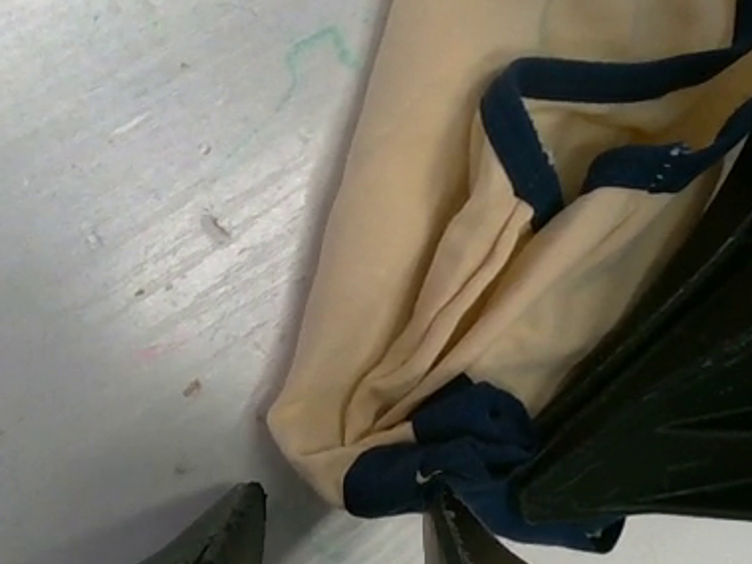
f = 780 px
(1) Depth estimate for the tan cloth @ [439, 282], please. (Unit: centimetres)
Solution: about 14.5 cm
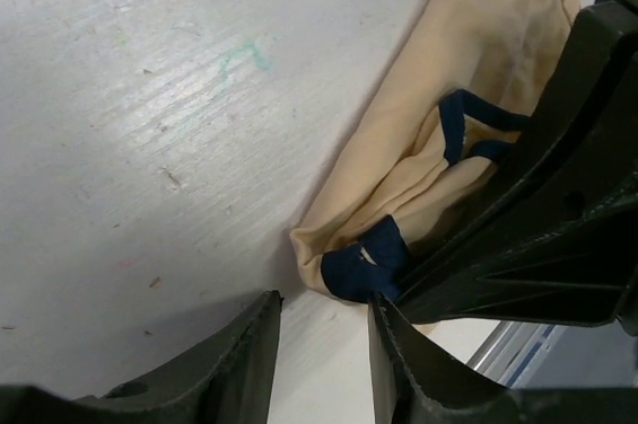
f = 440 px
(2) Depth estimate for the tan cloth @ [489, 35], please. (Unit: centimetres)
Solution: about 16.1 cm
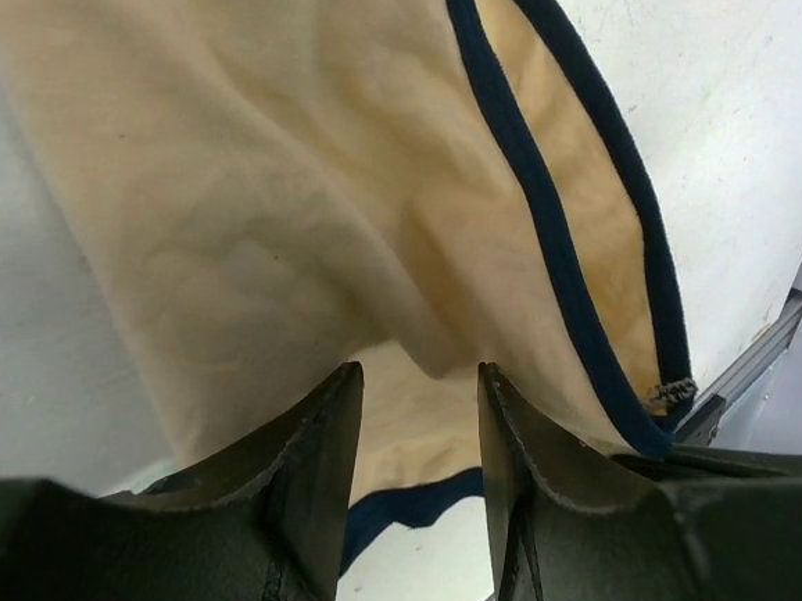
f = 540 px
(3) Depth estimate for the fabric @ [321, 154], please. (Unit: centimetres)
Solution: about 12.6 cm
